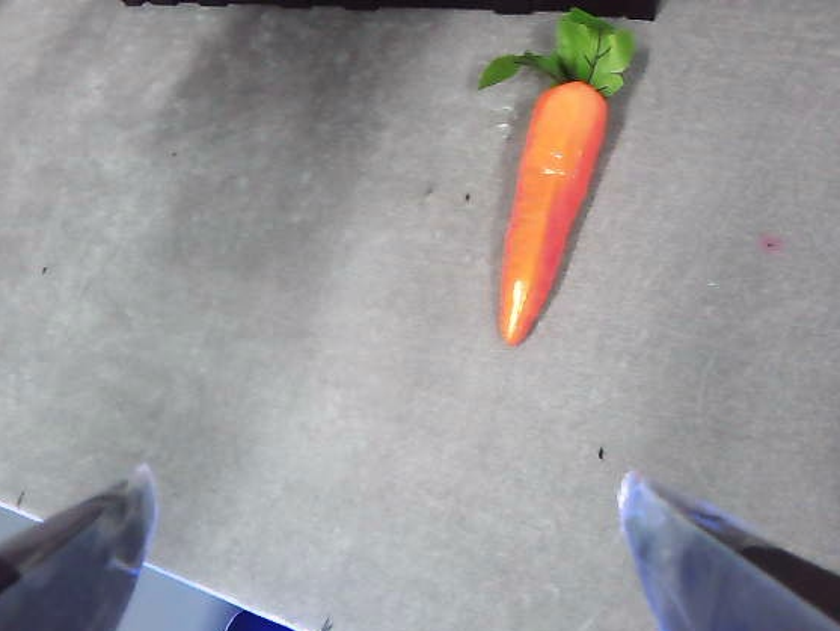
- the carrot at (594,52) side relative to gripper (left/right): Right.
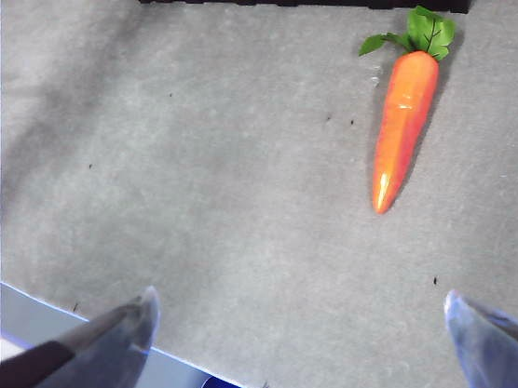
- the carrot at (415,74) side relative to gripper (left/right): Right.
